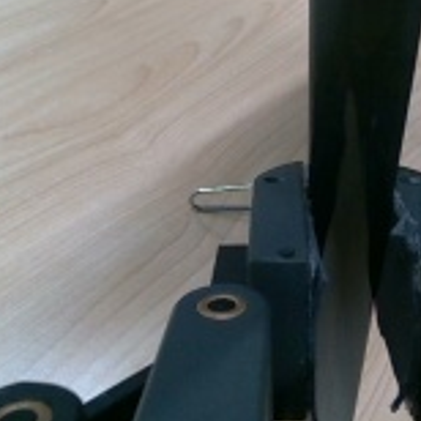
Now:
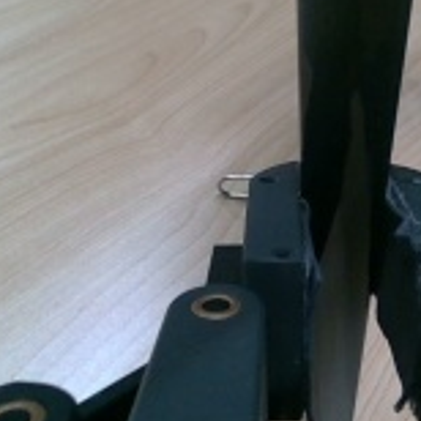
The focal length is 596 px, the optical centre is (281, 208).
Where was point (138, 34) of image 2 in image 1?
[131, 46]
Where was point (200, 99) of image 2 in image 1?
[194, 112]
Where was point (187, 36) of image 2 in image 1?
[180, 50]
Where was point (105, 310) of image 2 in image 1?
[99, 322]
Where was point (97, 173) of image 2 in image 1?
[91, 185]
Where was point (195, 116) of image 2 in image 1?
[189, 128]
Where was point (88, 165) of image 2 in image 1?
[82, 176]
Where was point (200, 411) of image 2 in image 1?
on the gripper
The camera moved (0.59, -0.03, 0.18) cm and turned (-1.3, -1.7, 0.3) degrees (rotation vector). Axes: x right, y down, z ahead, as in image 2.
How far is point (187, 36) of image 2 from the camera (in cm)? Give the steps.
In image 1: (180, 50)
Lens distortion: small
Corrected for the turn = (180, 50) rotated by (1.3, 1.7, -0.3) degrees = (197, 37)
Shift in x = 197 − 187 = 10 px
Pixels from centre = 197 − 281 = -84 px
Depth = (focal length × move right − pixels from centre × move ahead) ÷ shift = (596 × 0.59 − (-84) × 0.18) ÷ 10 = (351.64 − (-15.12)) ÷ 10 = 366.76 ÷ 10 = 36.7 cm
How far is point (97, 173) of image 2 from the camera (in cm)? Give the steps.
In image 1: (91, 185)
Lens distortion: small
Corrected for the turn = (91, 185) rotated by (1.3, 1.7, -0.3) degrees = (110, 173)
Shift in x = 110 − 97 = 13 px
Pixels from centre = 110 − 281 = -171 px
Depth = (focal length × move right − pixels from centre × move ahead) ÷ shift = (596 × 0.59 − (-171) × 0.18) ÷ 13 = (351.64 − (-30.78)) ÷ 13 = 382.42 ÷ 13 = 29.4 cm
